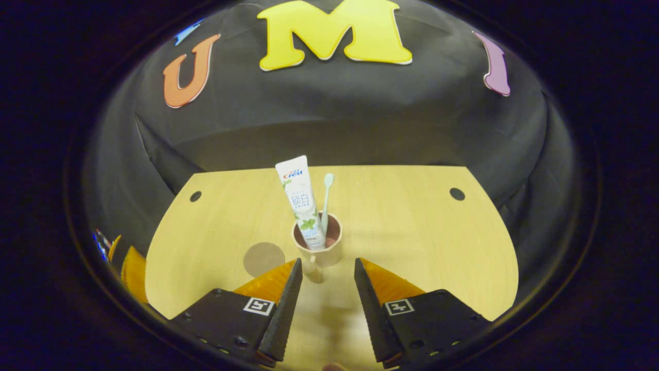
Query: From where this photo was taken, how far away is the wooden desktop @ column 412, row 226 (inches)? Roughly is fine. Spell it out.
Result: Twelve inches
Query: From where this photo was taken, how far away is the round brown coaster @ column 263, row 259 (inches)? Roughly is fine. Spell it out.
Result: Eleven inches
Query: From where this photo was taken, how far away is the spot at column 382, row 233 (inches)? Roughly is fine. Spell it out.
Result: Twelve inches
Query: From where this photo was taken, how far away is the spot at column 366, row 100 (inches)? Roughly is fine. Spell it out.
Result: Twelve inches
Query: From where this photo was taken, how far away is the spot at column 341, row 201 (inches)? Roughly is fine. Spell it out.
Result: Fifteen inches
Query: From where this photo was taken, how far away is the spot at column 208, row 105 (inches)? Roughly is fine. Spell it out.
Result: Twelve inches
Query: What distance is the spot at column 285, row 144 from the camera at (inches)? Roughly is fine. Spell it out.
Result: Seventeen inches
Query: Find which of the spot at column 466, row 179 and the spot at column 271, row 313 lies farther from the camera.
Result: The spot at column 466, row 179
